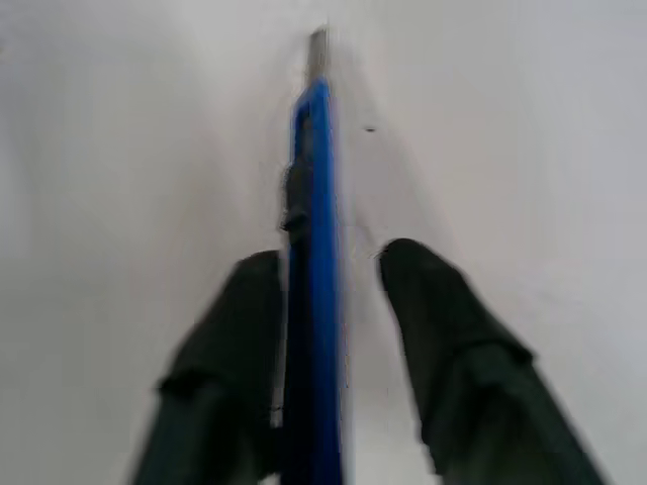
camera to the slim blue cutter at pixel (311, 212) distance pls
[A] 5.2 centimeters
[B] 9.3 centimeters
[B] 9.3 centimeters
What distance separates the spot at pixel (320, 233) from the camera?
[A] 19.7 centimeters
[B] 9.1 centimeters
[B] 9.1 centimeters
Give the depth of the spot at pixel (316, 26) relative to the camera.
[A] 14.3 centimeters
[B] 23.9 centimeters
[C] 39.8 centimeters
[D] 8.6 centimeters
[A] 14.3 centimeters
